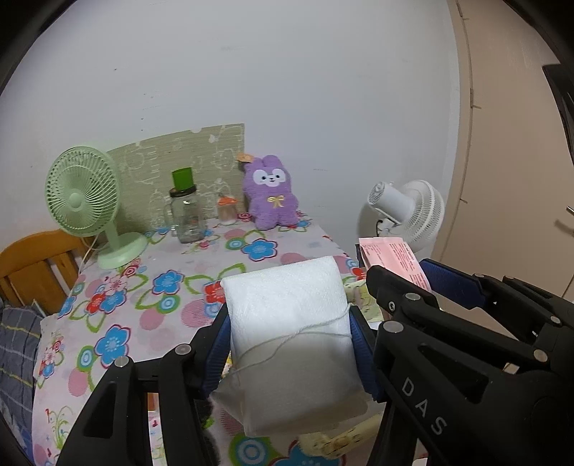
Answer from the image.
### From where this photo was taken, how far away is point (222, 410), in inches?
8.0 inches

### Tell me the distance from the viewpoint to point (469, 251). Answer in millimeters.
862 millimeters

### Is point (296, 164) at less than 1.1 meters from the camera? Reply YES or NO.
YES

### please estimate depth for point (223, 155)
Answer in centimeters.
58.2 centimeters

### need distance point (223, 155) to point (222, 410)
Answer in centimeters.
61.2 centimeters

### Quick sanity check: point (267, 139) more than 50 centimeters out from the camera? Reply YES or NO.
YES

